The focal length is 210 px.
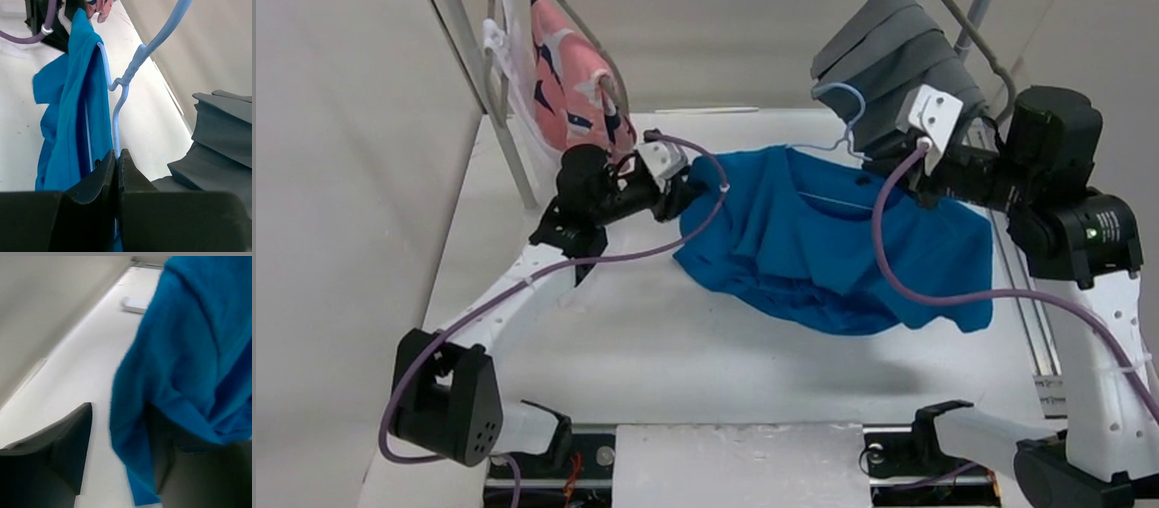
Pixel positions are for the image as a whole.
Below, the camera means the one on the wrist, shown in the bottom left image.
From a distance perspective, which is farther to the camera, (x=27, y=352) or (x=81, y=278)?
(x=81, y=278)

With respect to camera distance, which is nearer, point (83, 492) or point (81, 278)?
point (83, 492)

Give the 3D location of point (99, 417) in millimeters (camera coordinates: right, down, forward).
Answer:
(-56, 75, 428)

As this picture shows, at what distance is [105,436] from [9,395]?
291 mm

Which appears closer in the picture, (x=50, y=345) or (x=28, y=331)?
(x=28, y=331)

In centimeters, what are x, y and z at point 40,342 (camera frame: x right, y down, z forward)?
(-24.0, -11.0, 57.6)

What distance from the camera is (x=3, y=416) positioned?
1.566ft

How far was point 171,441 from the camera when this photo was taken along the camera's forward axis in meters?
0.080

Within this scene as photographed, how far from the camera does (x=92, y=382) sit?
483mm

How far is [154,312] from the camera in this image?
108mm

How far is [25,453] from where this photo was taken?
61 millimetres

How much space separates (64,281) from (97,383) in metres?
0.320

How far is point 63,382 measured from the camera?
500 mm

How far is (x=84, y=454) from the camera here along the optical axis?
12.1 centimetres

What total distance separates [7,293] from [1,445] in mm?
333

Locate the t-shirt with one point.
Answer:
(208,350)

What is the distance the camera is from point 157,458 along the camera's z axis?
9.6cm

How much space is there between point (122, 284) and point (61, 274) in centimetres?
21.0
